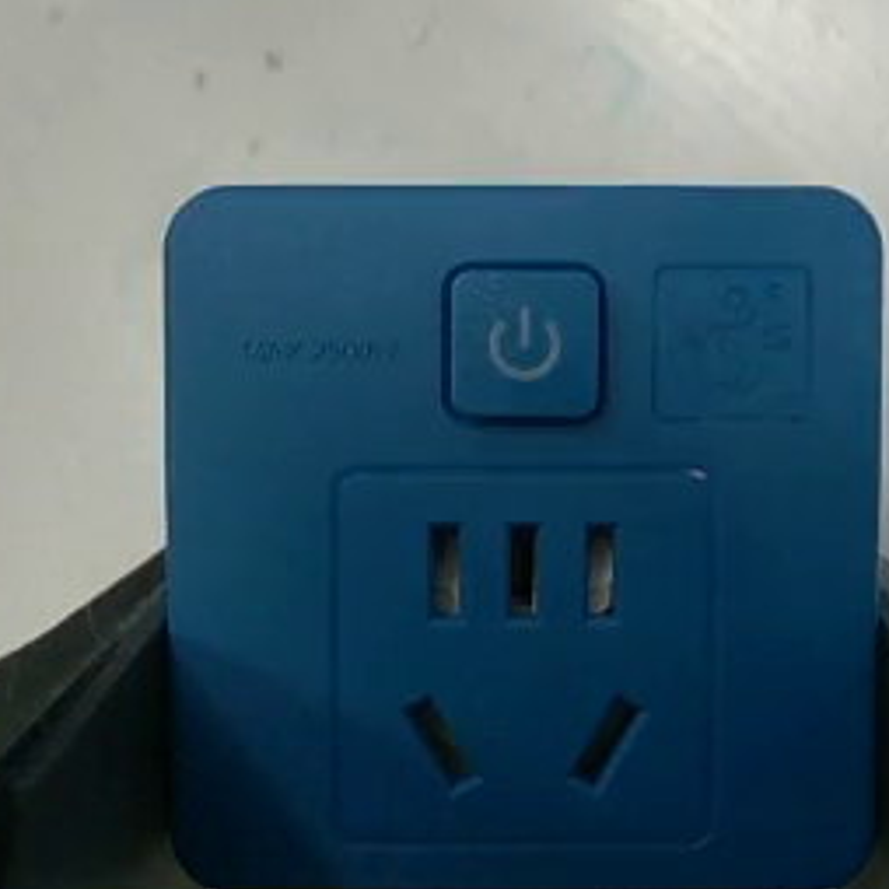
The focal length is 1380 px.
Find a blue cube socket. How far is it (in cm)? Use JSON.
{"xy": [530, 453], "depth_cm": 10.9}
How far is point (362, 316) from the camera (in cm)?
10.9
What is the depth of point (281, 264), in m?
0.11
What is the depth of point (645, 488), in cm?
10.8
